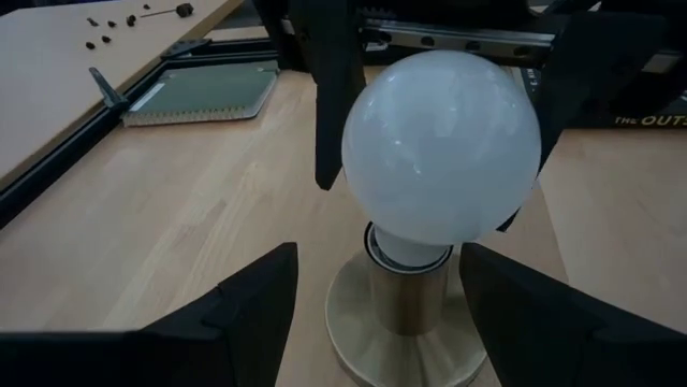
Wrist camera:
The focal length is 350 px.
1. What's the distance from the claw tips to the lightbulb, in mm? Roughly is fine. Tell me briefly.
The Euclidean distance from the gripper fingertips to the lightbulb is 40 mm.
